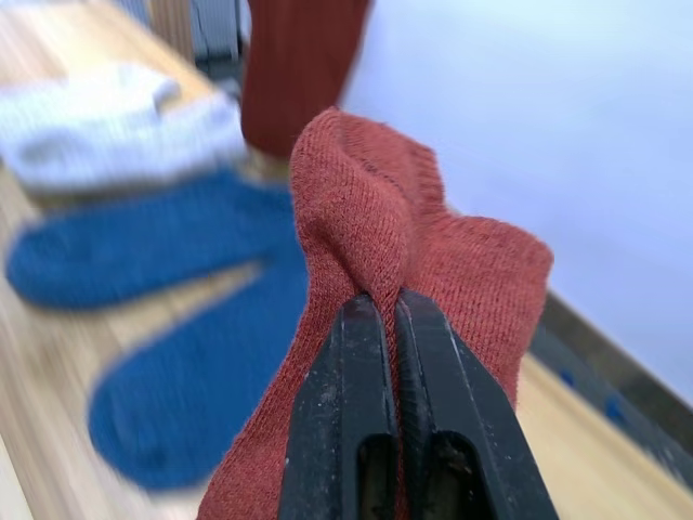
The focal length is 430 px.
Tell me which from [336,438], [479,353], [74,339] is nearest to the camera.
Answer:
[336,438]

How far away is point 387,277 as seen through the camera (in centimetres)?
9.6

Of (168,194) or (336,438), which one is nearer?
(336,438)

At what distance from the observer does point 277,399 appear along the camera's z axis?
4.11 inches

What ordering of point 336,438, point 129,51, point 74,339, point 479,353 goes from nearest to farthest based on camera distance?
point 336,438, point 479,353, point 74,339, point 129,51

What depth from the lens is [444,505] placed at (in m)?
0.060

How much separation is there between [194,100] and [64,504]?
0.338 metres

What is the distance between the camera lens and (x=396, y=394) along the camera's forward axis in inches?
2.89

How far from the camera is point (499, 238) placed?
126 millimetres

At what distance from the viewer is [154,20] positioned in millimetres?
538

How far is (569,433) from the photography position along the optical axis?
0.274 m

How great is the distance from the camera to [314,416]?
6.2cm

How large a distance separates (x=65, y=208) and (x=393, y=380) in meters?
0.299

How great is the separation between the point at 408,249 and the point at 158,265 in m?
0.226

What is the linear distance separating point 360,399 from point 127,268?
0.257m

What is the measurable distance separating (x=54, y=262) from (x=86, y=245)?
0.021 metres

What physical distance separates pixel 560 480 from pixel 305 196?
0.245 meters

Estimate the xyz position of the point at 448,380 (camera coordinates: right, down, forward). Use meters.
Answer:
(0.016, 0.019, 0.066)

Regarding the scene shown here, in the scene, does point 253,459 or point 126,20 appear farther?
point 126,20

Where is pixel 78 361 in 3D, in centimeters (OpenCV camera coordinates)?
(-15.6, 5.9, 24.2)

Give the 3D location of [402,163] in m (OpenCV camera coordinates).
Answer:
(0.018, -0.032, 0.140)

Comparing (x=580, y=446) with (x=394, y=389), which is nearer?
(x=394, y=389)

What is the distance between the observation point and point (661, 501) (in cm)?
25.2
